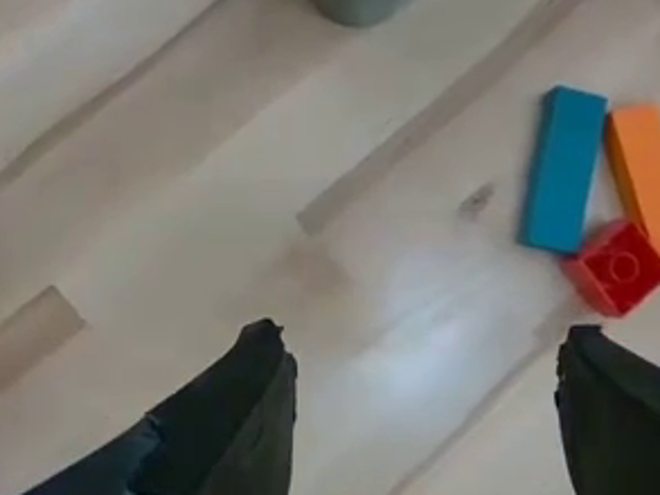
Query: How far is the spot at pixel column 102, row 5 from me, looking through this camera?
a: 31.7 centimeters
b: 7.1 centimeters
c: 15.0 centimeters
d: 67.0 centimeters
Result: a: 31.7 centimeters
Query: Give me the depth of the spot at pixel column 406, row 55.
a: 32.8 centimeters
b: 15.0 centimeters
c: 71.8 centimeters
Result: a: 32.8 centimeters
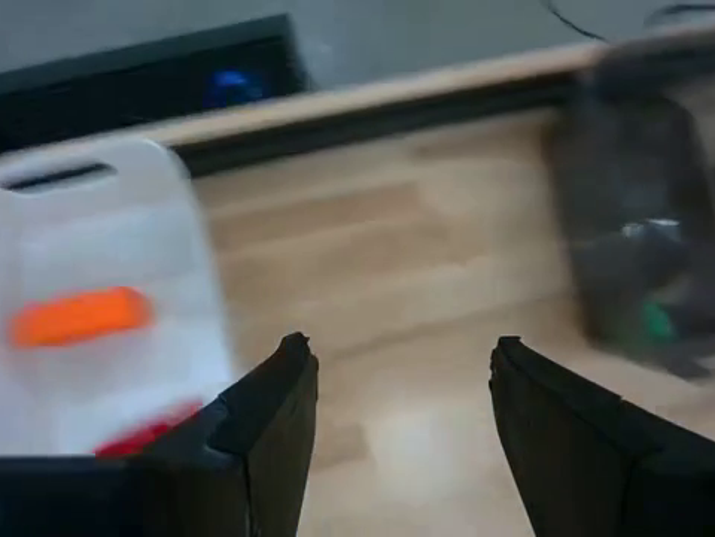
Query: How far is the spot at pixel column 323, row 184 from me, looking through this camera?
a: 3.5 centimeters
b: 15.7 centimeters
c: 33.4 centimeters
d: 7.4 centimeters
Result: c: 33.4 centimeters
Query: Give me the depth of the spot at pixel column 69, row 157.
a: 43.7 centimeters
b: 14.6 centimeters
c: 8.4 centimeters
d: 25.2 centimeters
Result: d: 25.2 centimeters
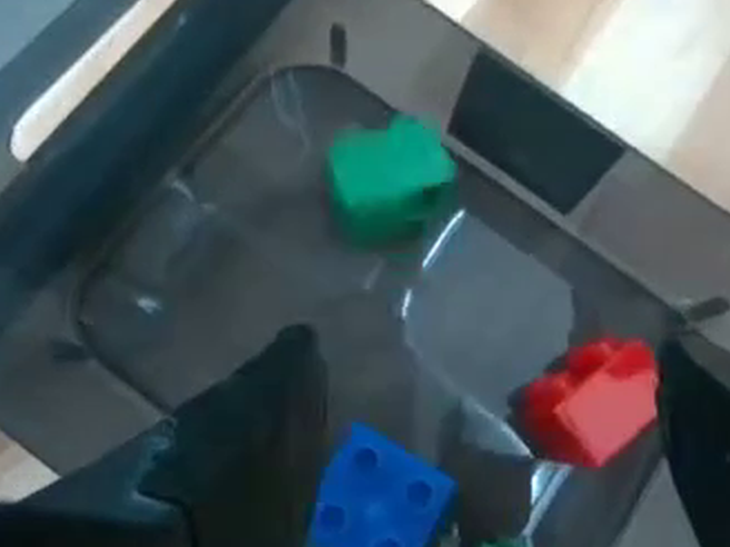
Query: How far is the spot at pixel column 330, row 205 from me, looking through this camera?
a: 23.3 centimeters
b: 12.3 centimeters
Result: a: 23.3 centimeters
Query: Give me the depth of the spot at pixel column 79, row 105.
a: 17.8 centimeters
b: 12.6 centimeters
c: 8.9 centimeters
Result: a: 17.8 centimeters
